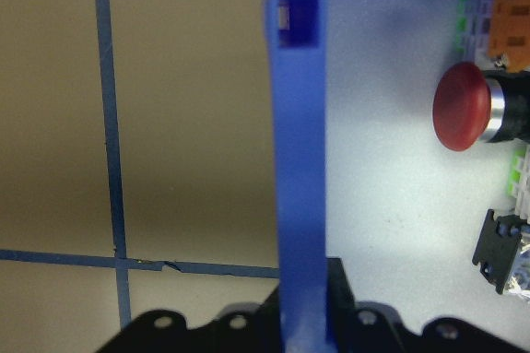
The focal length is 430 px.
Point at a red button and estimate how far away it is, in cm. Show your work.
Position in the image: (462, 95)
Endpoints: (461, 63), (461, 150)
Apparent size = 150 - 63 = 87 px
Physical size ~ 4.3 cm
Depth = focal length * physical size / apparent size = 430 * 4.3 / 87 = 21.3 cm
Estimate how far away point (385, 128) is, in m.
0.233
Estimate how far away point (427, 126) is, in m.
0.233
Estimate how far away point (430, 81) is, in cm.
22.6
